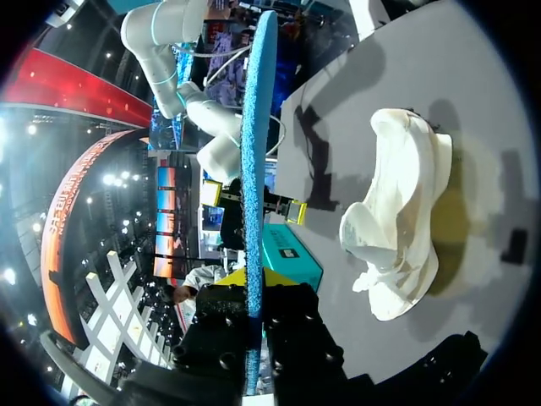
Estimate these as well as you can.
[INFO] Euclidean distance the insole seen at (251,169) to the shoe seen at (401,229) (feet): 0.5
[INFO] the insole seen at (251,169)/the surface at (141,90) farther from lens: surface at (141,90)
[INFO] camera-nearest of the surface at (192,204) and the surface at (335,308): surface at (335,308)
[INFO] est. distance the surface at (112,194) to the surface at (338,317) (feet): 18.4
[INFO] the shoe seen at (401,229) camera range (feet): 0.4
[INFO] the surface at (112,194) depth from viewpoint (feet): 12.1
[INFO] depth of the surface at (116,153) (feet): 11.8
